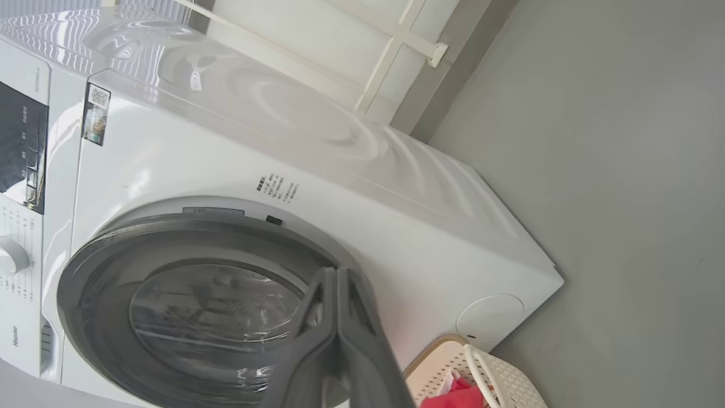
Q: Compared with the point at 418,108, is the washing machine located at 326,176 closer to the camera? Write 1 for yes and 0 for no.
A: 1
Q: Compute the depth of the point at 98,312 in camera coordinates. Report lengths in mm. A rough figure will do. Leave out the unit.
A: 464
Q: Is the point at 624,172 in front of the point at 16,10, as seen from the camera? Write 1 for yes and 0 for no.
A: 1
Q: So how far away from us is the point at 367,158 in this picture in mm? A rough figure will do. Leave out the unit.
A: 547
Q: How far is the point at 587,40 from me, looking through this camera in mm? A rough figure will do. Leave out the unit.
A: 723
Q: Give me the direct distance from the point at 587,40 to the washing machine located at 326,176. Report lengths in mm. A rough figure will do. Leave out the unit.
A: 606
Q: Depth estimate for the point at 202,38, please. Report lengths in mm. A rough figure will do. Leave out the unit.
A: 665
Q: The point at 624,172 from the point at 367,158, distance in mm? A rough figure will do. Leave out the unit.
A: 366
